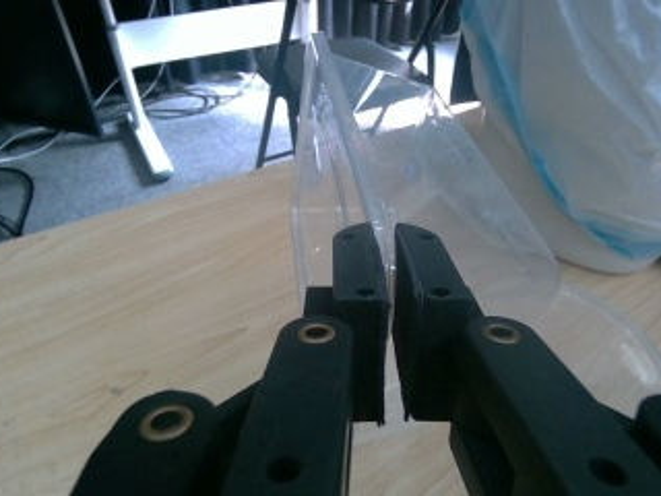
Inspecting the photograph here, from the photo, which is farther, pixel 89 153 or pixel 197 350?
pixel 89 153

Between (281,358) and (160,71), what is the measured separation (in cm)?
210.0

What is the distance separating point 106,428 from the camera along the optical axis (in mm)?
276

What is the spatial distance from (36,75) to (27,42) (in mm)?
107

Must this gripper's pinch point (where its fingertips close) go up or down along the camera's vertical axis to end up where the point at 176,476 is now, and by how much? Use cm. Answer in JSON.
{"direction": "down", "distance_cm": 1.9}

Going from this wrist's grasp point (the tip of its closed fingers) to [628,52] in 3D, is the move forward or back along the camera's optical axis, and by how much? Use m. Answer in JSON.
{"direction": "forward", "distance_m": 0.142}

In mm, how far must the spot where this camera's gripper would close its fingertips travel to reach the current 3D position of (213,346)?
238

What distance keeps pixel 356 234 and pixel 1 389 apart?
0.306 meters

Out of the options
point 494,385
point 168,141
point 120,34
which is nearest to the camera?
point 494,385

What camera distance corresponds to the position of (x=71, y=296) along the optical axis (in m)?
0.353

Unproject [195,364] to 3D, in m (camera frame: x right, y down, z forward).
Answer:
(-0.093, 0.080, 0.309)

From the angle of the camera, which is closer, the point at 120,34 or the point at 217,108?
the point at 120,34

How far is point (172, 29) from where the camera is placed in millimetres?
1618

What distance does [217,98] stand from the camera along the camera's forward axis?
196.7 centimetres

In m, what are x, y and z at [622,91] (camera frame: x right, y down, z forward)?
(0.178, -0.095, 0.266)

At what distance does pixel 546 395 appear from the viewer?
57mm

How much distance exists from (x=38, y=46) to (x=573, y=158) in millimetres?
1532

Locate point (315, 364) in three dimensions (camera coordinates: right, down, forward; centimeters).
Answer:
(-0.2, 1.7, 6.6)

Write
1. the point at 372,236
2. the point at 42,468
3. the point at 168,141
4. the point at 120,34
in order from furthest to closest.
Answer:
the point at 168,141, the point at 120,34, the point at 42,468, the point at 372,236

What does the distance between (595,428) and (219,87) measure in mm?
2189

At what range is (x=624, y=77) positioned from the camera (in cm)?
26.2

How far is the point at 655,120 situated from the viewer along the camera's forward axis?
0.864 ft

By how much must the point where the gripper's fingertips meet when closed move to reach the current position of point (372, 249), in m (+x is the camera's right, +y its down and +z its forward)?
(-0.003, -0.006, -0.014)

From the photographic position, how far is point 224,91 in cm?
201.3

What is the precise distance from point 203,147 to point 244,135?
0.168m

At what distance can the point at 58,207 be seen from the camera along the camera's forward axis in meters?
1.403

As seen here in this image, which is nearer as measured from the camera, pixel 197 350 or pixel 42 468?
pixel 42 468
